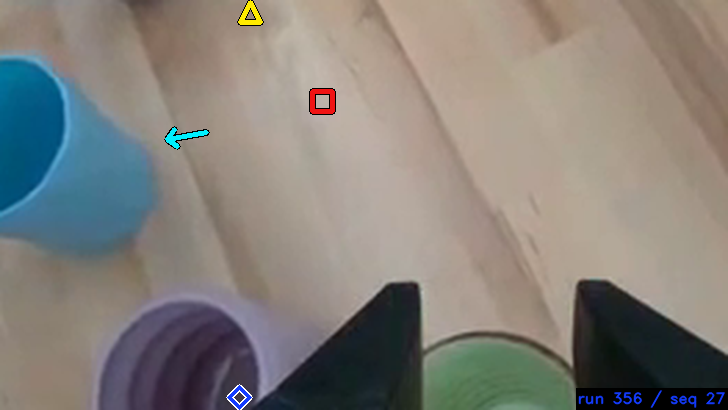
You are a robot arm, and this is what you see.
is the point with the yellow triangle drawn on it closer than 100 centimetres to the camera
yes
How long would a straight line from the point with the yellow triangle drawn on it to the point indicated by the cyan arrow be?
9.1 centimetres
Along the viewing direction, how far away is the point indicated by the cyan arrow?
53.4 centimetres
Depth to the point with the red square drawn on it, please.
51.0 centimetres
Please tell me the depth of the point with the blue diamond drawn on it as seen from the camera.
46.0 centimetres
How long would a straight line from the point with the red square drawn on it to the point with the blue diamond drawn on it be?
16.7 centimetres
